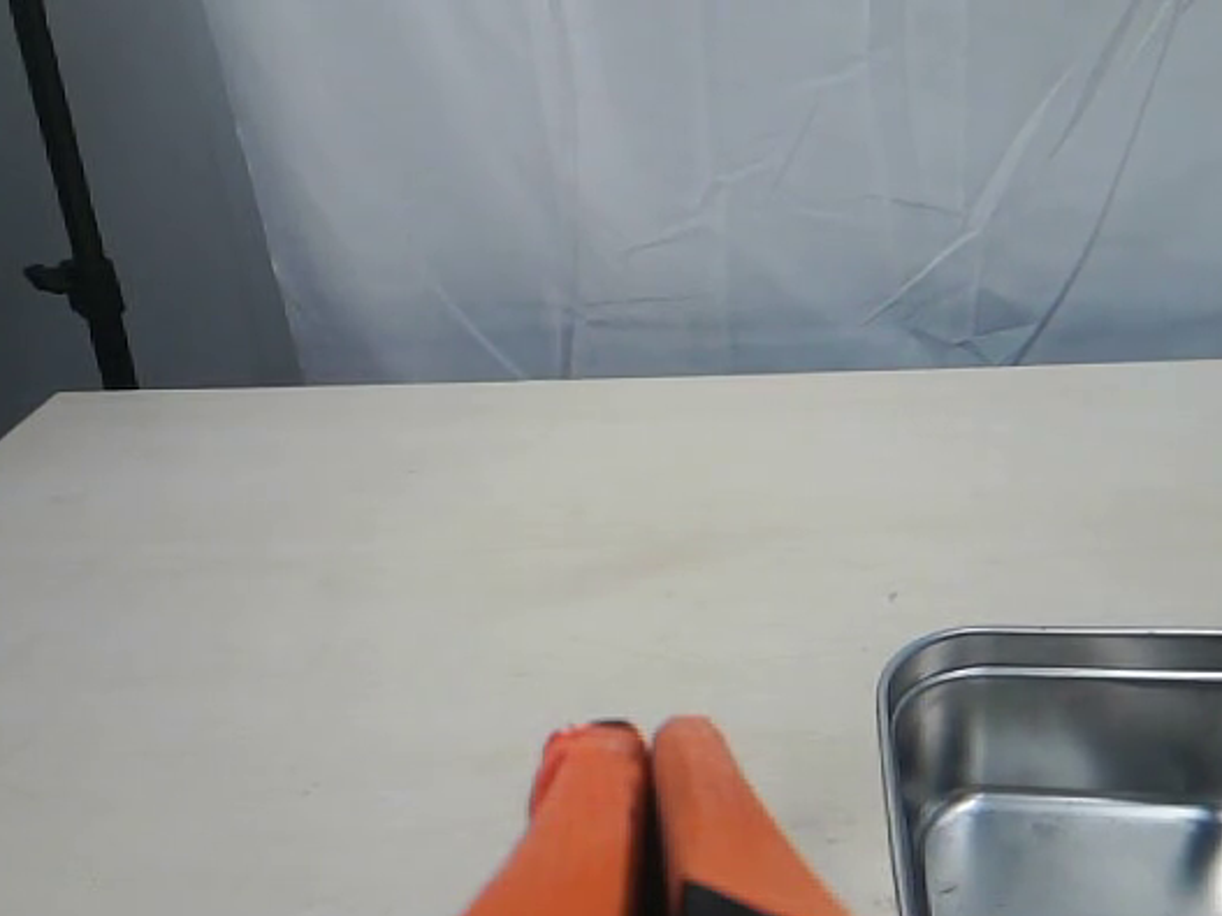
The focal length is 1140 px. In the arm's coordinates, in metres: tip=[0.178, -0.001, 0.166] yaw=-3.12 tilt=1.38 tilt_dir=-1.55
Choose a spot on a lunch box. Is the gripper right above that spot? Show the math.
Lunch box: pixel (1102, 673)
Spot straight below the gripper: below the picture
Error right in the picture: about 0.143 m
Error up in the picture: about 0.194 m
Picture right, in the arm's axes = (cos(yaw), sin(yaw)) = (cos(-3.12), sin(-3.12)) = (-1.000, -0.022)
Picture up, in the arm's axes = (-sin(yaw), cos(yaw)) = (0.022, -1.000)
Move = error right * picture right + error up * picture up = 0.143 * (-1.000, -0.022) + 0.194 * (0.022, -1.000) = (-0.139, -0.197) m
Target = tip + move = (0.178, -0.001) + (-0.139, -0.197) = (0.039, -0.198) m
Distance to move = sqrt((-0.139)^2 + (-0.197)^2) = 0.241 m
Lined up (within 0.02 m)? 0.241 >= 0.02, so no
